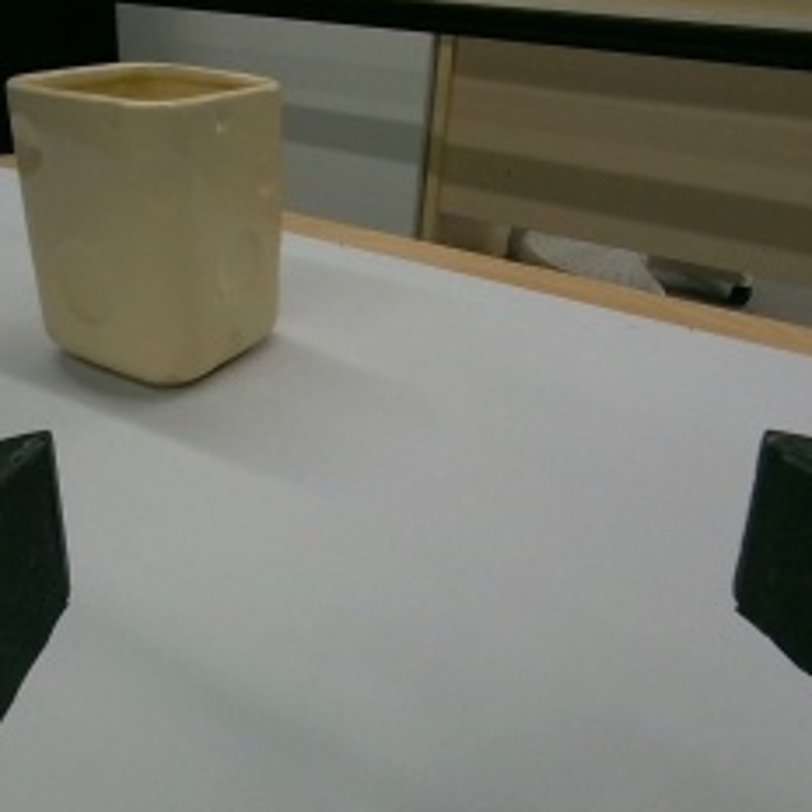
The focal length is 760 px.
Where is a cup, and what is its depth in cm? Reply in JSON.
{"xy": [148, 138], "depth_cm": 24.8}
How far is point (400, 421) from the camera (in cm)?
29.4
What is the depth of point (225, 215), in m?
0.281
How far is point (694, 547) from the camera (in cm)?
23.8
